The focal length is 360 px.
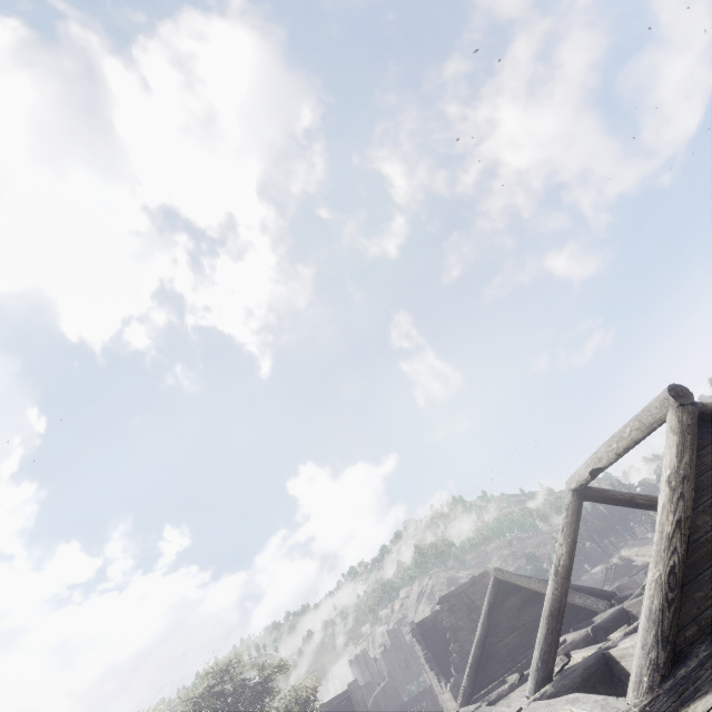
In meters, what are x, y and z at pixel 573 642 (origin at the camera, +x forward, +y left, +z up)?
(11.72, -7.16, -9.43)

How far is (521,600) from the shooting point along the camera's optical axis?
647 inches

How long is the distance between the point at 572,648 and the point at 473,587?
47.2 feet

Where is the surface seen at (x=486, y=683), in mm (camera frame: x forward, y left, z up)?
(14484, -5318, -13330)

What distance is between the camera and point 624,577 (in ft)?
252

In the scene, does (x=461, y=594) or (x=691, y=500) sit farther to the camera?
(x=461, y=594)

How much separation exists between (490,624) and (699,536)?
1389 centimetres

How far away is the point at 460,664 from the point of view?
21.6 meters

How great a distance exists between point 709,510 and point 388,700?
98297 mm

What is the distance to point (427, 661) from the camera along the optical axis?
24547 millimetres

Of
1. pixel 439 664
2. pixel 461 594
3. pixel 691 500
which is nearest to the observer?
pixel 691 500

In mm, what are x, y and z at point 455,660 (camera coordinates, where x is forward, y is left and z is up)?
(21703, -6070, -18549)

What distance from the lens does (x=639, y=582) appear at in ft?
105

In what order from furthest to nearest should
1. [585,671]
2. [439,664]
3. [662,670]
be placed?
[439,664] → [585,671] → [662,670]

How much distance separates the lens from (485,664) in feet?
48.9

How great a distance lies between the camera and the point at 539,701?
6.93 meters

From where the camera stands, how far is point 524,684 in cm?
1027

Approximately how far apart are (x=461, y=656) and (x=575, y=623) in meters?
9.63

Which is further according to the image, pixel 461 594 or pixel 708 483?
pixel 461 594

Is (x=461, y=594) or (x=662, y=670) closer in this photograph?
(x=662, y=670)

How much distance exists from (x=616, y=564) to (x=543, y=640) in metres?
97.0

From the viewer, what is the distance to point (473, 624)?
22969 millimetres

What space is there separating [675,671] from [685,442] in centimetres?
350
